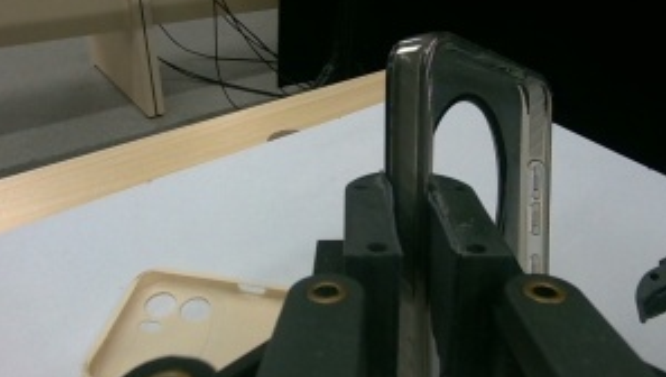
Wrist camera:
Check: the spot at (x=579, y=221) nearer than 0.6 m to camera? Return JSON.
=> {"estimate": true}
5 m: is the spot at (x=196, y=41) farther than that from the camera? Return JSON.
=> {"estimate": false}
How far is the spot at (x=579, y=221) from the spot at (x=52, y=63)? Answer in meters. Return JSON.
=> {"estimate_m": 2.23}
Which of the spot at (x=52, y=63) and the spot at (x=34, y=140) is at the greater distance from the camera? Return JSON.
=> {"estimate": "spot at (x=52, y=63)"}
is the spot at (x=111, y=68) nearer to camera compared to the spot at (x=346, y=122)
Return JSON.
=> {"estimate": false}
